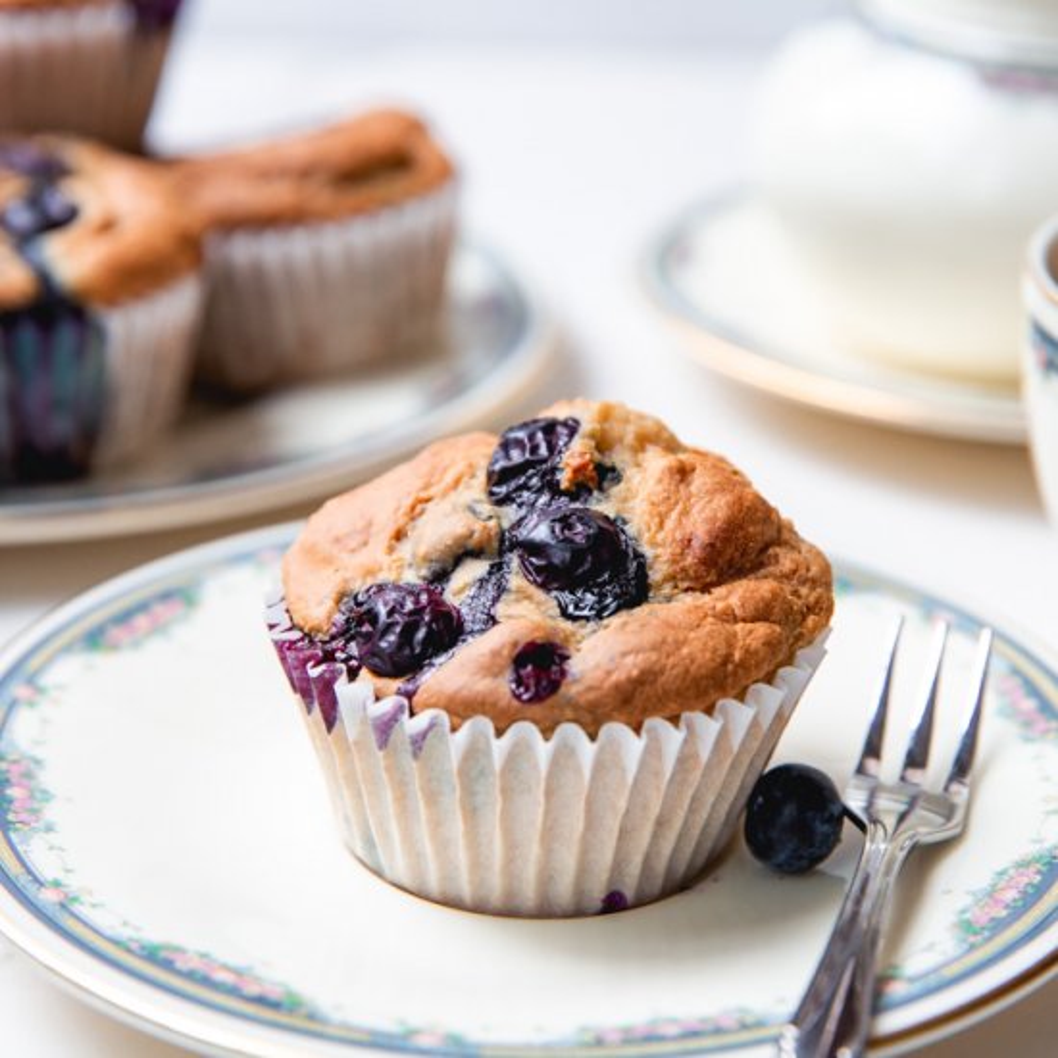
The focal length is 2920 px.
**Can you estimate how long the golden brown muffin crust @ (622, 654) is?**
0.072 meters.

